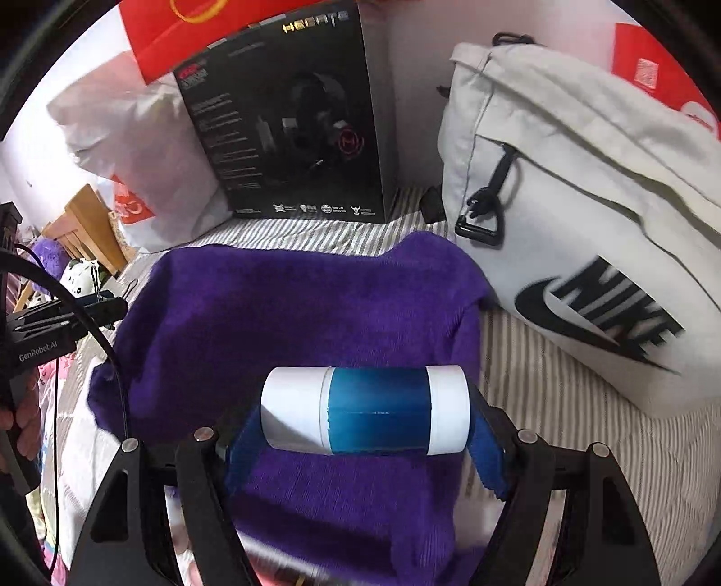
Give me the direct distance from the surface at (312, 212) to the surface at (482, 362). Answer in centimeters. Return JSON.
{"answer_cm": 23.9}

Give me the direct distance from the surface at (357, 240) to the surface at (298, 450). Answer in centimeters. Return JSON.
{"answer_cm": 23.0}

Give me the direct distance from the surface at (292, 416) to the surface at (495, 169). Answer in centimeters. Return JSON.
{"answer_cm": 16.6}

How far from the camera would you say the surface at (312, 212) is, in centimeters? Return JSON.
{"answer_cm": 30.4}

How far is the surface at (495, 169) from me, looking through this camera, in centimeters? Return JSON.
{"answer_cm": 13.9}

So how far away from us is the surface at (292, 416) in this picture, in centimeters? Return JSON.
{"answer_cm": 8.8}

